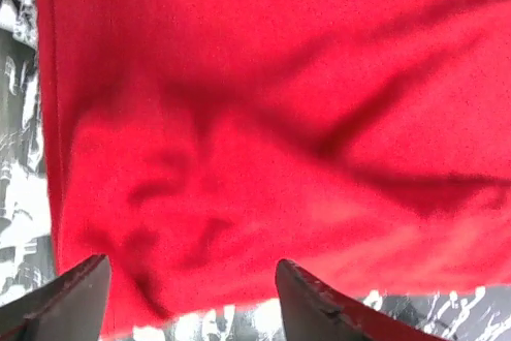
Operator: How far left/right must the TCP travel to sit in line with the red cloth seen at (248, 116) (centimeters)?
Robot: The lateral offset of the red cloth seen at (248, 116) from the gripper fingertips is 2.6 cm right.
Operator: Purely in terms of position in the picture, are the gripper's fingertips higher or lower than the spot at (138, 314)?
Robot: The gripper's fingertips are higher in the picture.
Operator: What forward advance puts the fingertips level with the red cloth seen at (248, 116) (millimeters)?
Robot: The approach depth from the fingertips to the red cloth seen at (248, 116) is about 83 mm.
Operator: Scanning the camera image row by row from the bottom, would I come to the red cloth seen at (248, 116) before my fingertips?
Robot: No.
